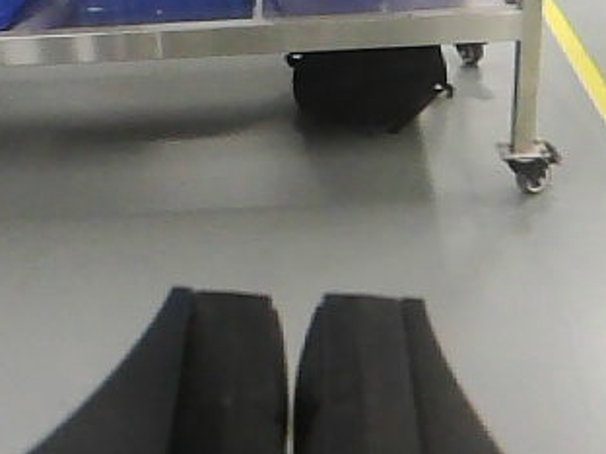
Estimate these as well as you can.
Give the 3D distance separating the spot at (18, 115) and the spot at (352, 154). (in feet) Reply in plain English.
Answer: About 2.9 feet.
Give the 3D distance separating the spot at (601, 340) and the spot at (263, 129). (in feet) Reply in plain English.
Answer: About 3.2 feet.
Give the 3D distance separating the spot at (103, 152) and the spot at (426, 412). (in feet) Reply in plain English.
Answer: About 7.1 feet.
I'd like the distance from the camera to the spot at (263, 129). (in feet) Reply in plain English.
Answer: 7.4 feet from the camera.
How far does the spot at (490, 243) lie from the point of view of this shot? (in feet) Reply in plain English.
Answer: The camera is 6.0 feet from the spot at (490, 243).
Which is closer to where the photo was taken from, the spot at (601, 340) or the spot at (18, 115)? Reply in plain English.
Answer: The spot at (601, 340) is the nearer one.
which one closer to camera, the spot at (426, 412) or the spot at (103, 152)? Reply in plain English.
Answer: The spot at (426, 412) sits closer.
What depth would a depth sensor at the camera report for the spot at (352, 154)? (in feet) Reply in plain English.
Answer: I'd say 7.0 feet.
